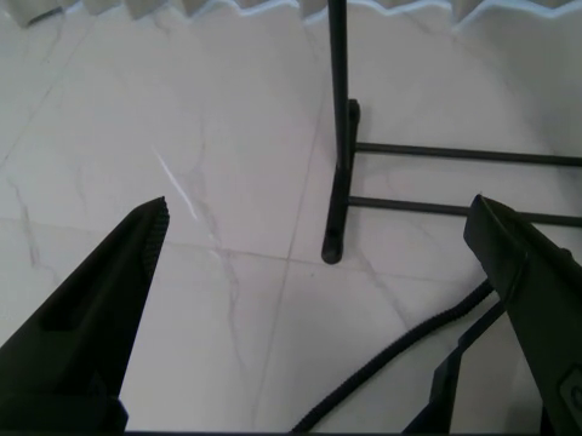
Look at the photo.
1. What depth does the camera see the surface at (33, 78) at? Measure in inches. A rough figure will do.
45
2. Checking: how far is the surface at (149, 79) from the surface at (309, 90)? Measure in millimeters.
453
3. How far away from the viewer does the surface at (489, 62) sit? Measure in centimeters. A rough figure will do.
97
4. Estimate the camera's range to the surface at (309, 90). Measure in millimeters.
1001
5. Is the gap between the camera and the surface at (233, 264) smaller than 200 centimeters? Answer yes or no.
Yes
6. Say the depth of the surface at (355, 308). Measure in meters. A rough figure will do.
0.73
